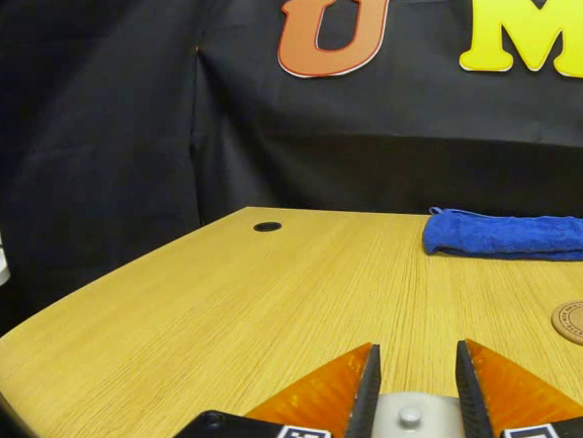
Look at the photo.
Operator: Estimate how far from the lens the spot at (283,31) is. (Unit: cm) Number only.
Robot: 72.2
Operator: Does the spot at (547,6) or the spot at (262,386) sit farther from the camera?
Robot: spot at (547,6)
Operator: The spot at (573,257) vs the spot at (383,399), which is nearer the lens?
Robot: spot at (383,399)
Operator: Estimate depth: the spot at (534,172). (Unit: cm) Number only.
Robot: 48.5
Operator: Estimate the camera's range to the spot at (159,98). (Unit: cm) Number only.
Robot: 79.2
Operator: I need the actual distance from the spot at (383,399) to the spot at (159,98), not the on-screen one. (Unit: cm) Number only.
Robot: 91.8
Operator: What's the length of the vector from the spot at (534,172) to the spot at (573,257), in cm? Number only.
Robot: 24.8
